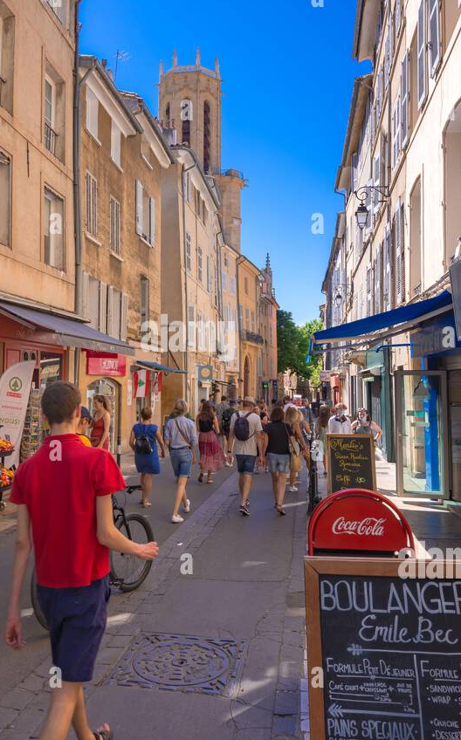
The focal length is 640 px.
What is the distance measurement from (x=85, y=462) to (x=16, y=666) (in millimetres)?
2349

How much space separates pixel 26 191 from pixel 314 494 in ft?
28.7

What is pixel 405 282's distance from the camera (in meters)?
14.0

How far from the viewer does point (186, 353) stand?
28.0 metres

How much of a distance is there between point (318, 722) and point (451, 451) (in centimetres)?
905

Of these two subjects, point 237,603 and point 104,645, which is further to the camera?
point 237,603

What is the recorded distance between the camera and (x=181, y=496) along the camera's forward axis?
9.05 metres

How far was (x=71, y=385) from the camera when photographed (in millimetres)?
3007

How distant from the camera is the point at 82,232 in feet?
53.1

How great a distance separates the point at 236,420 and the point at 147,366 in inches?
459

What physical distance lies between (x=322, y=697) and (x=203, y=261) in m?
32.8

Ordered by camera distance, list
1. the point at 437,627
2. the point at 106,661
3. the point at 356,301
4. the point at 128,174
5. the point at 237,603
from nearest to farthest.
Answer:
the point at 437,627 → the point at 106,661 → the point at 237,603 → the point at 128,174 → the point at 356,301

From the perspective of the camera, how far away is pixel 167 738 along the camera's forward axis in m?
3.36

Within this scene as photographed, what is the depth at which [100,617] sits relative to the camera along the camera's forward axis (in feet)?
9.07

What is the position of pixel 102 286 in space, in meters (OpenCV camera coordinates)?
(-3.72, -2.42, 18.34)

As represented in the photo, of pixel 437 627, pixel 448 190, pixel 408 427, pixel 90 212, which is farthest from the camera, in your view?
pixel 90 212

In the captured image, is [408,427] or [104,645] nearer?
[104,645]

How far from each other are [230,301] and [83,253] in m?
29.2

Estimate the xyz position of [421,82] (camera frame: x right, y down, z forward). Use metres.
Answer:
(3.56, -5.41, 12.38)

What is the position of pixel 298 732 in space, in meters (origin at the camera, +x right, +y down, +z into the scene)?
(0.36, 1.97, 3.48)

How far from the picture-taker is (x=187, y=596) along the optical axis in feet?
19.0

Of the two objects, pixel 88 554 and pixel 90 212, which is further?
pixel 90 212

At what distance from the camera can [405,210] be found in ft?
44.9
